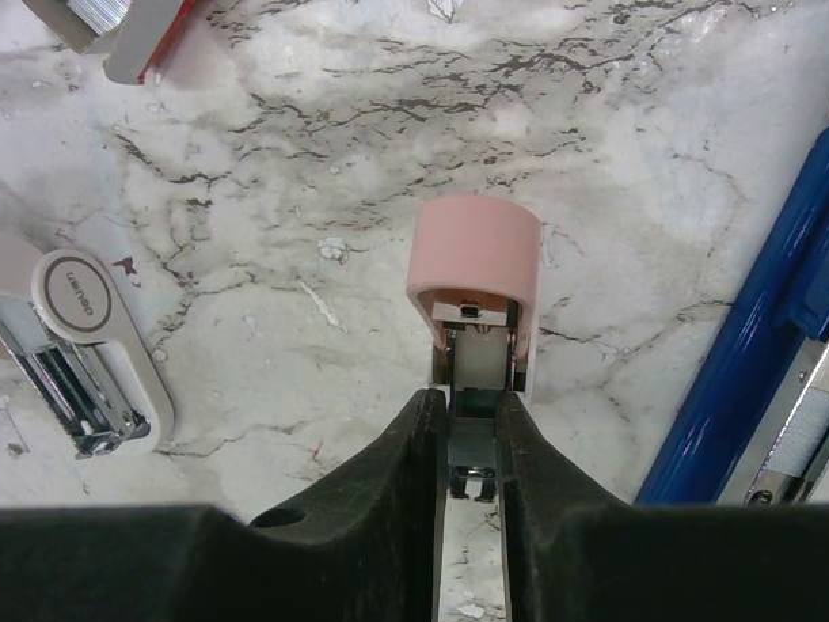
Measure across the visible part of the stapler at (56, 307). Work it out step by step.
True size: about 3.4 cm
Edge pixels: (11, 357), (98, 263)
Size in pixels = sqrt((98 - 11)^2 + (357 - 263)^2) = 128 px
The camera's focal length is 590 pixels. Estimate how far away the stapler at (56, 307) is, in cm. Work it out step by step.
Distance = focal length * true size / size in pixels = 590 * 3.4 / 128 = 15.7 cm
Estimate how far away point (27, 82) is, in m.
0.152
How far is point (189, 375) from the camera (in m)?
0.180
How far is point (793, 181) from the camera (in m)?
0.148
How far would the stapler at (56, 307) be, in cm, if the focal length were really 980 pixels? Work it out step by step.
Distance = focal length * true size / size in pixels = 980 * 3.4 / 128 = 26.0 cm
